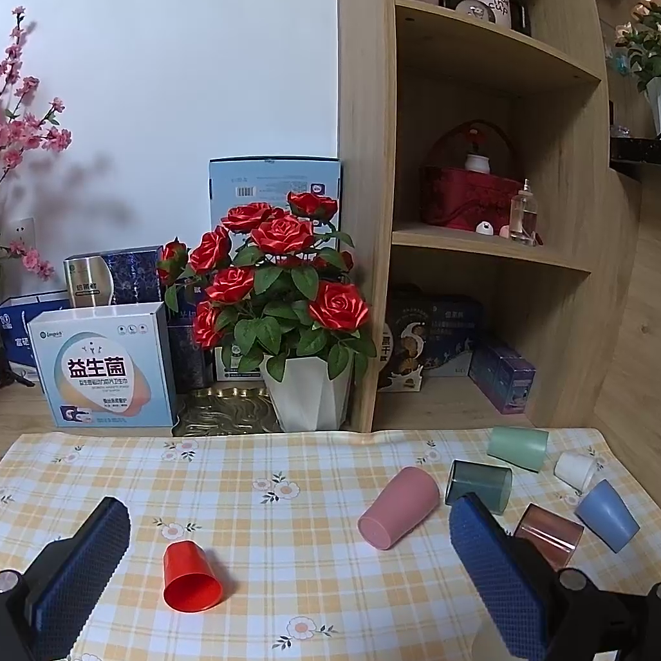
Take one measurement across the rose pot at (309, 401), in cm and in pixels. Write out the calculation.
Real size: about 13.3 cm
Opposite edges: (269, 394), (347, 396)
Apparent size = sqrt((347 - 269)^2 + (396 - 394)^2) = 78 px
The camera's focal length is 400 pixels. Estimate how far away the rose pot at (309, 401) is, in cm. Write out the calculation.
Distance = focal length * real size / apparent size = 400 * 13.3 / 78 = 68.2 cm
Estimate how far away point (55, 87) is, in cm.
64.8
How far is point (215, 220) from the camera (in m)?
0.78
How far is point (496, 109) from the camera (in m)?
0.69
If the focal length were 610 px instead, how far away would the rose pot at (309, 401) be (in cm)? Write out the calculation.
Distance = focal length * real size / apparent size = 610 * 13.3 / 78 = 104.0 cm
